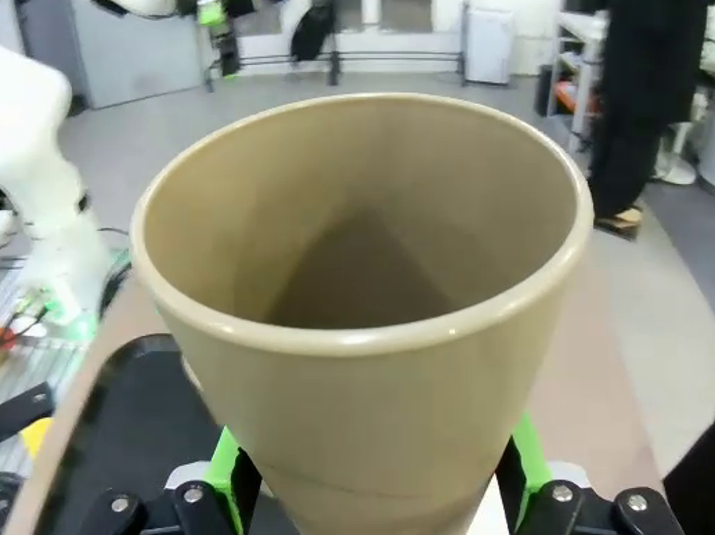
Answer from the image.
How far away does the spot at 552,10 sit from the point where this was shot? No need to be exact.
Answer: ~345 centimeters.
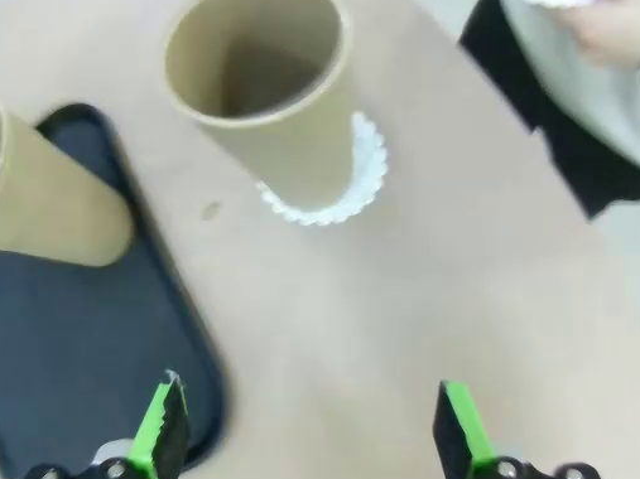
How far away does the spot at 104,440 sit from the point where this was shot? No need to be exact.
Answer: ~31 centimeters.
